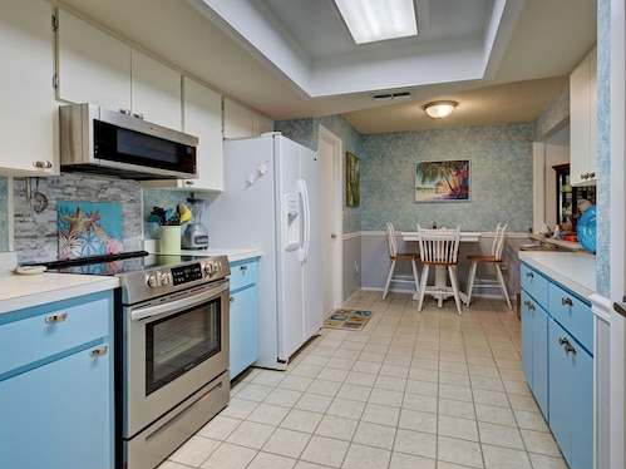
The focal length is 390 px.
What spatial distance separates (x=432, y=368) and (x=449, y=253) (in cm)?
195

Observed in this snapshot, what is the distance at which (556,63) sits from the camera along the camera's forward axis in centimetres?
258

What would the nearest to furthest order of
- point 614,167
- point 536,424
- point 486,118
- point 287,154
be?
1. point 614,167
2. point 536,424
3. point 287,154
4. point 486,118

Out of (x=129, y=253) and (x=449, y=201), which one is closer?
(x=129, y=253)

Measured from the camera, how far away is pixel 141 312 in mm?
1591

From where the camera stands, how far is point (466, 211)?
18.0ft

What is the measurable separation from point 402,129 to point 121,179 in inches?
165

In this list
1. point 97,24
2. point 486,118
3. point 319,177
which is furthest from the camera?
point 486,118

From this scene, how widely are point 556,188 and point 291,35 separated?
4001 millimetres

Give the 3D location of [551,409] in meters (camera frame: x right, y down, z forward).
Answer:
(1.11, 0.82, 1.91)

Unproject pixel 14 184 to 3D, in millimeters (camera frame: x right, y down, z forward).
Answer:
(-1359, -226, 1697)

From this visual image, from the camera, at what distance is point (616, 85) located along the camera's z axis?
1.12 meters

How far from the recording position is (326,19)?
246 centimetres

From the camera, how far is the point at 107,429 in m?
1.51

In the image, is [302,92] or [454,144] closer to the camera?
[302,92]

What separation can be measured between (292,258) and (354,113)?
7.87 feet

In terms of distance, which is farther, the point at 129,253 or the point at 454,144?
the point at 454,144

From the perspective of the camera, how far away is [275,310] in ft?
9.23

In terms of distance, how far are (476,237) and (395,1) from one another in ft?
10.6

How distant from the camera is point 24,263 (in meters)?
1.73

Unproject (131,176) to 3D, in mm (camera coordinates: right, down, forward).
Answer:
(-1042, -335, 2170)

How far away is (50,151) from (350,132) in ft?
13.1

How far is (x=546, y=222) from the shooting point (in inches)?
202
